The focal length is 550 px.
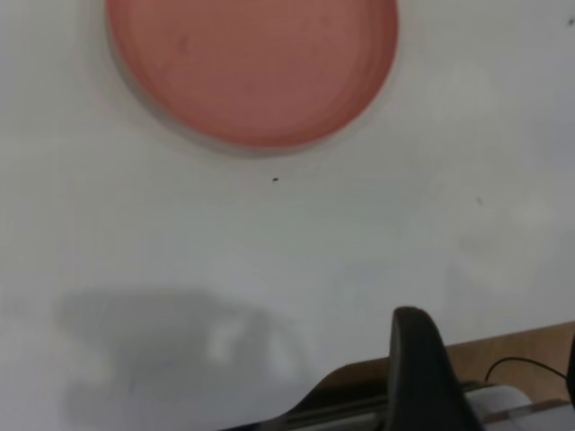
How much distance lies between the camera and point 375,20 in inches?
15.38

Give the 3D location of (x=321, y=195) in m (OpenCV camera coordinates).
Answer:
(0.019, -0.018, 0.372)

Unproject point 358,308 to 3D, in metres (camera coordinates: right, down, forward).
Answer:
(0.043, 0.058, 0.367)

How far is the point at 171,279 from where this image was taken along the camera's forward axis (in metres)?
0.340

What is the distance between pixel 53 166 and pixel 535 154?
33.9 centimetres

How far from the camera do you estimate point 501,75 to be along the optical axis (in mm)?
424

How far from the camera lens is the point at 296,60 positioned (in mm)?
372

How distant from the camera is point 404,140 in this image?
1.292 feet

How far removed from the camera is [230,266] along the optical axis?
35.0 centimetres

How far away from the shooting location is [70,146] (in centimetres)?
33.7

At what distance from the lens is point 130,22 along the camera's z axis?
34.7 cm

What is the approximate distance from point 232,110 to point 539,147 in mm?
237

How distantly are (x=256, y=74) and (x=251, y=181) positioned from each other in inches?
2.78

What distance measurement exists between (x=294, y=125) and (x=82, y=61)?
137 mm

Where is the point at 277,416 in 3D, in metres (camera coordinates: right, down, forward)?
(-0.010, 0.120, 0.341)

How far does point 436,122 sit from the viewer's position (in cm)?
40.2

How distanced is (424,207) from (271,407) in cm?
17.1

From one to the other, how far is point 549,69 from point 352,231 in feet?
0.705
